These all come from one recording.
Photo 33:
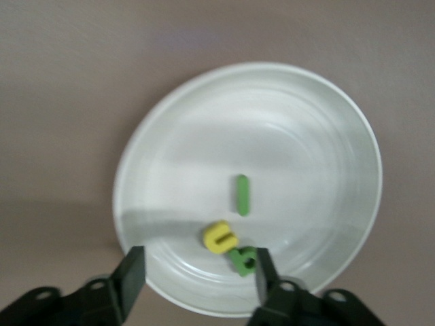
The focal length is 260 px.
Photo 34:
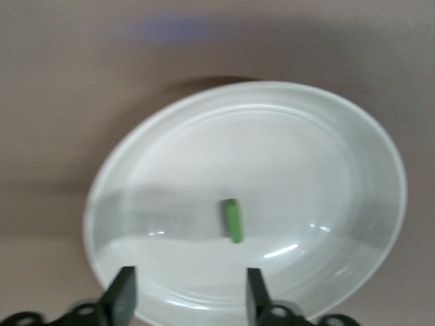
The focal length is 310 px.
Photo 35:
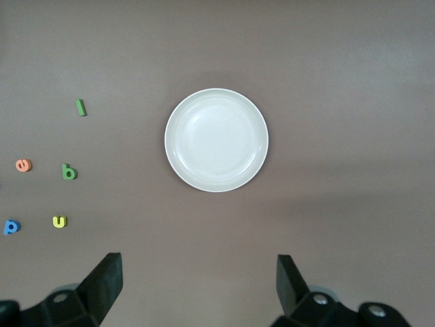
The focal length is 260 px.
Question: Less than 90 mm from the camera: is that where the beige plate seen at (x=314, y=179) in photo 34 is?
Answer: No

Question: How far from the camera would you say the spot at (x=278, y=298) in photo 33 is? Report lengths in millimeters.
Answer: 104 mm

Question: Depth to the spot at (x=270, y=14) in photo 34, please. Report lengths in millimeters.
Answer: 158 mm

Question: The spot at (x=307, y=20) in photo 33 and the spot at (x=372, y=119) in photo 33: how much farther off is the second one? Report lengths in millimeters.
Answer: 30 mm

